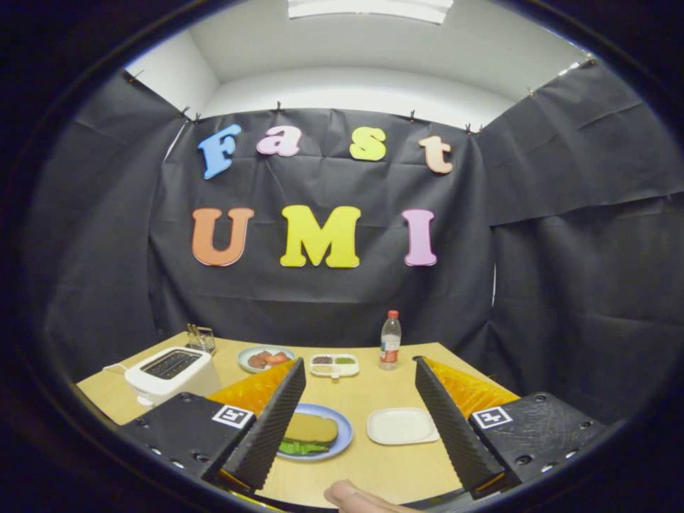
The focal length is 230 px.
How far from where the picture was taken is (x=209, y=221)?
38.81 inches

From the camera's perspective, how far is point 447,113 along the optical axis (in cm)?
112.3

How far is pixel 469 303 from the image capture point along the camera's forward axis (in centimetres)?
100.9

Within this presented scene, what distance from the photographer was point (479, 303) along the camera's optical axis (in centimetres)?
99.5

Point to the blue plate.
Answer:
(339,440)

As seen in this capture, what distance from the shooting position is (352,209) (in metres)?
1.057

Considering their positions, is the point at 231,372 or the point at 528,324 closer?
the point at 231,372

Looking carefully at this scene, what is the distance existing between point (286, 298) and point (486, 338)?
3.444 feet

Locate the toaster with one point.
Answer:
(169, 372)

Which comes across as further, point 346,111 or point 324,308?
point 346,111

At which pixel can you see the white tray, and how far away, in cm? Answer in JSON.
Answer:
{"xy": [402, 426], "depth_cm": 34.1}

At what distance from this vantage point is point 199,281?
93.3 cm

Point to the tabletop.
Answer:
(363, 467)

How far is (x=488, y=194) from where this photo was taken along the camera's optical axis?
104.3 cm

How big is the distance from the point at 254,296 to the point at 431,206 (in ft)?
3.195

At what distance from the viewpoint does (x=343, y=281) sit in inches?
40.13

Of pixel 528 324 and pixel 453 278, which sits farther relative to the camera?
pixel 453 278

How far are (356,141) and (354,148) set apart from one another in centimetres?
5.8

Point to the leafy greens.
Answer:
(301,447)

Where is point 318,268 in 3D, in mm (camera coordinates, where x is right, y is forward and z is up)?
(-103, 1017, -63)

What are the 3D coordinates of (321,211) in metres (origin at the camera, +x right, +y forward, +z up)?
(-0.097, 1.044, 0.235)

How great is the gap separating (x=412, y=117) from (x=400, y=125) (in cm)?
13.6
